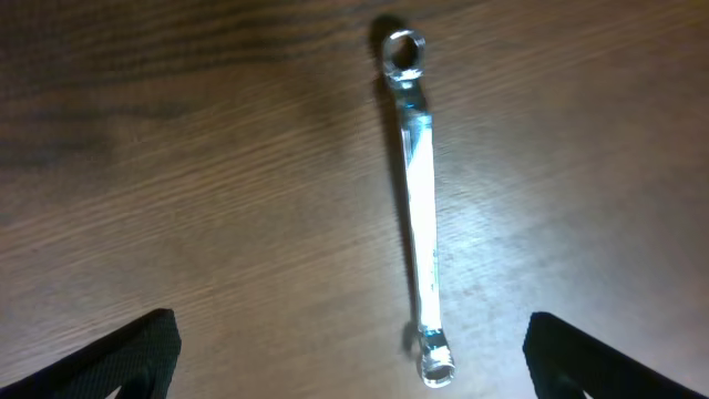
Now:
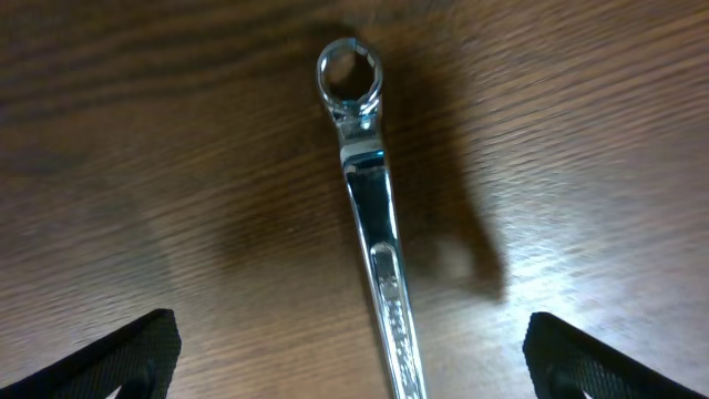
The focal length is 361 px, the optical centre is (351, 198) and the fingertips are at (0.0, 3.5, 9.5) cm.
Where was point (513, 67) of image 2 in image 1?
[498, 52]
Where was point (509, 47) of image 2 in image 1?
[496, 38]
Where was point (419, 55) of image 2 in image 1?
[443, 41]
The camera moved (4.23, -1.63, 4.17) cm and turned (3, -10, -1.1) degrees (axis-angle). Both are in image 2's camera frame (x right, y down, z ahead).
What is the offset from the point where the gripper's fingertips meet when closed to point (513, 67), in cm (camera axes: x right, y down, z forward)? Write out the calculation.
Match in image 1: (498, 52)
Lens distortion: small
With the camera's turn undone = (498, 52) rotated by (-3, 10, 1.1) degrees = (577, 65)
Disparity in x = 577 - 513 = 64 px
Pixels from centre = 577 - 351 = 226 px
Depth = (focal length * move right - pixels from centre * move ahead) / disparity = (361 * 4.23 - 226 * 4.17) / 64 = (1527.03 - 942.42) / 64 = 584.61 / 64 = 9.1 cm
Right of the camera = (x - centre x) * depth / focal length = (513 - 351) * 9.1 / 361 = 4.1 cm
Down from the camera = (y - centre y) * depth / focal length = (67 - 198) * 9.1 / 361 = -3.3 cm
From the fingertips = (right, down, depth) - fingertips = (4.1, -3.3, 9.1) - (0.0, 3.5, 9.5) = (4.1, -6.8, -0.4) cm
Between the fingers? no
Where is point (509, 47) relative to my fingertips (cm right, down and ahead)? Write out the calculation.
Match in image 1: (496, 38)
Lens distortion: small
With the camera's turn undone = (496, 38) rotated by (-3, 10, 1.1) degrees = (574, 50)
Disparity in x = 574 - 509 = 65 px
Pixels from centre = 574 - 351 = 223 px
Depth = (focal length * move right - pixels from centre * move ahead) / disparity = (361 * 4.23 - 223 * 4.17) / 65 = (1527.03 - 929.91) / 65 = 597.12 / 65 = 9.2 cm
Right of the camera = (x - centre x) * depth / focal length = (509 - 351) * 9.2 / 361 = 4.0 cm
Down from the camera = (y - centre y) * depth / focal length = (47 - 198) * 9.2 / 361 = -3.8 cm
From the fingertips = (right, down, depth) - fingertips = (4.0, -3.8, 9.2) - (0.0, 3.5, 9.5) = (4.0, -7.3, -0.3) cm
Between the fingers? no
